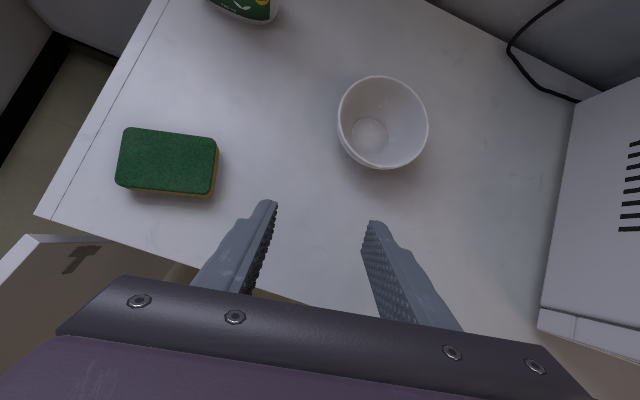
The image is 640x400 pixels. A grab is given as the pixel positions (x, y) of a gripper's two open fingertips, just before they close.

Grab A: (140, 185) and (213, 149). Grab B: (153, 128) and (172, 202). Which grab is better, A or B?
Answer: B

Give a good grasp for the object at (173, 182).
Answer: [[167, 203], [179, 130]]

